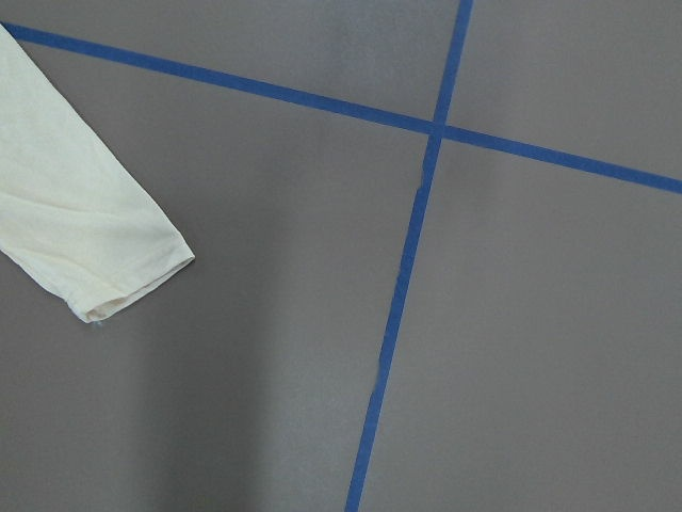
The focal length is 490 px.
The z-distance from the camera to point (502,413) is 38 centimeters.
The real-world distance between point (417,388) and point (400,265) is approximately 9 centimeters.
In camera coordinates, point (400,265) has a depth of 37 centimeters.
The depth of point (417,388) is 37 centimeters.
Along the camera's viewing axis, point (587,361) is 38 centimeters out.
